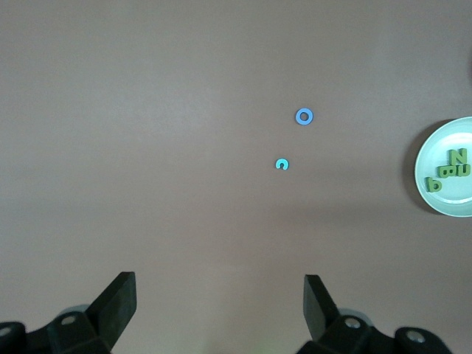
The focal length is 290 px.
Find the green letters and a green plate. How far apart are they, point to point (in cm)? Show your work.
Green letters: pixel (451, 168), depth ≈ 56.7 cm
Green plate: pixel (442, 201), depth ≈ 58.1 cm
Difference in the image plane ≈ 6.8 cm
Depth difference = 58.1 - 56.7 = 1.4 cm
Straight-line distance = √(difference in the image plane² + depth difference²) = √(6.8² + 1.4²) = 6.9 cm
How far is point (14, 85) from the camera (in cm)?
60.2
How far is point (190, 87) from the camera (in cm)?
58.3
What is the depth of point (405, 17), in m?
0.540
